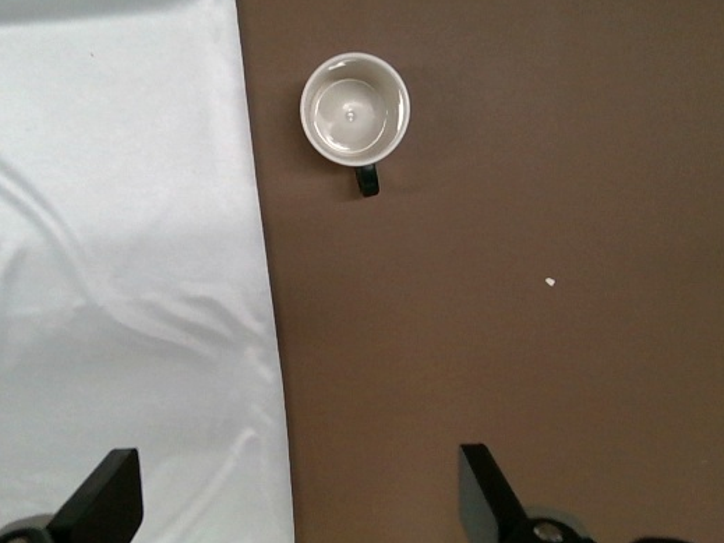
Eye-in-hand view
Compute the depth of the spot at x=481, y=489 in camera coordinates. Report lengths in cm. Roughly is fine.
approximately 13 cm
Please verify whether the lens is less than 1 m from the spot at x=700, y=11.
yep
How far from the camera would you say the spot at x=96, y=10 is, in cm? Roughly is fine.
approximately 51 cm
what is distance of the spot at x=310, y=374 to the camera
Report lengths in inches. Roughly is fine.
approximately 24 in
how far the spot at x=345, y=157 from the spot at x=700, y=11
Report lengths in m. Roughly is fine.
approximately 0.39 m
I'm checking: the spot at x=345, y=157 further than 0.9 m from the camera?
nope
